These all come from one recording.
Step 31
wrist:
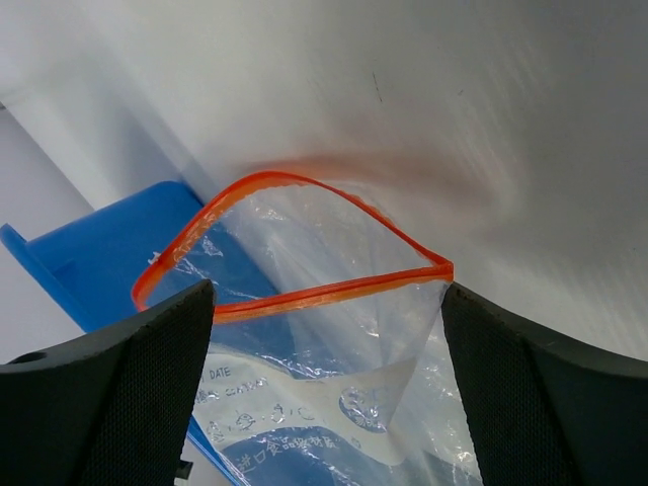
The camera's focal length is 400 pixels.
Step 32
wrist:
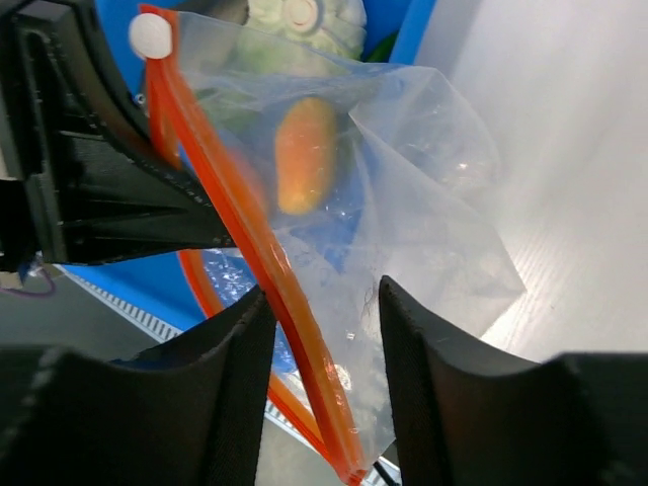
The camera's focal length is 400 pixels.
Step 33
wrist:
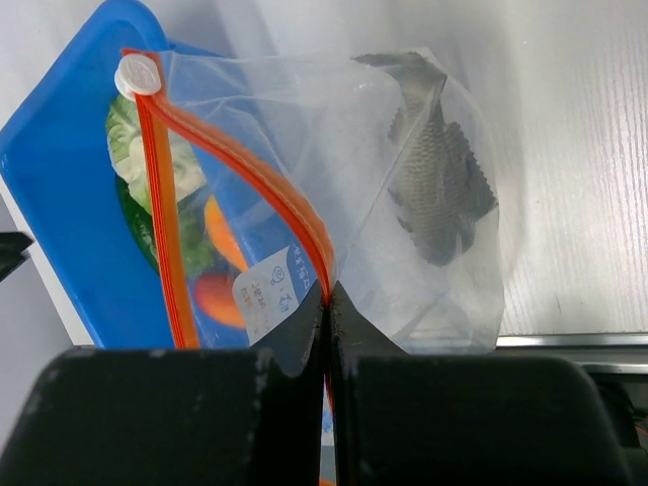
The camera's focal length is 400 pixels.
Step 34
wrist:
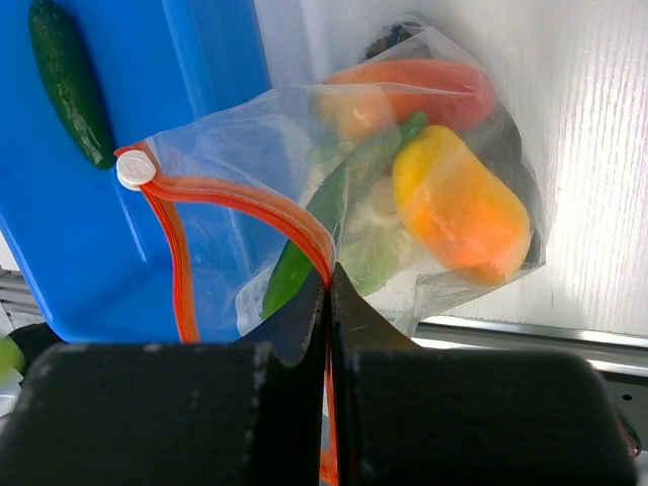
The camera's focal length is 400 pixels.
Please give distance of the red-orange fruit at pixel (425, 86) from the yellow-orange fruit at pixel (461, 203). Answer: Somewhere around 7.7 cm.
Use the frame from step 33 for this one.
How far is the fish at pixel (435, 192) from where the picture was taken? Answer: Close to 32.4 cm.
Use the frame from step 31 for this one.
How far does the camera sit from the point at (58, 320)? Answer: About 81.0 cm.
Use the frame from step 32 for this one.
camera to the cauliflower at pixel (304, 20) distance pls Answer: Maybe 36.1 cm.
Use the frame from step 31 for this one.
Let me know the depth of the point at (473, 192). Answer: Looks like 15.7 cm.
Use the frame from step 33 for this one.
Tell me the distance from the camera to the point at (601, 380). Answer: I'd estimate 33.6 cm.
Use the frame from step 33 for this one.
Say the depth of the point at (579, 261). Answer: It's about 32.1 cm away.
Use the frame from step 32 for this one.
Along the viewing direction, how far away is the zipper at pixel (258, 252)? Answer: Looks like 13.0 cm.
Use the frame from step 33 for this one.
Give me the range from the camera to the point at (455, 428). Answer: Roughly 3.1 cm.
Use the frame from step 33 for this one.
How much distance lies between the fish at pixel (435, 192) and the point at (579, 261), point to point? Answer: They're about 13.1 cm apart.
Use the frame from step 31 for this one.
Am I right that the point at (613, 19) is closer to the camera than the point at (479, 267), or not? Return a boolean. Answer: true
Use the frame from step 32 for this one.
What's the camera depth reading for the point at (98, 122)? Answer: Its depth is about 13.8 cm.
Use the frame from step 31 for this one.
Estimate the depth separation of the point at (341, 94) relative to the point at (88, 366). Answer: The point at (341, 94) is 9.4 cm farther back.
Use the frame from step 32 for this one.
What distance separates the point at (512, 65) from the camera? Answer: The point at (512, 65) sits about 38.0 cm away.
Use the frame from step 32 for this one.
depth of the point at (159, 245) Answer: Around 19.3 cm.
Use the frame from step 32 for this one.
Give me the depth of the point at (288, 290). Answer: Maybe 12.9 cm.
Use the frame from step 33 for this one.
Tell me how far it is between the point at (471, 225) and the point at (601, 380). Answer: They're about 17.4 cm apart.
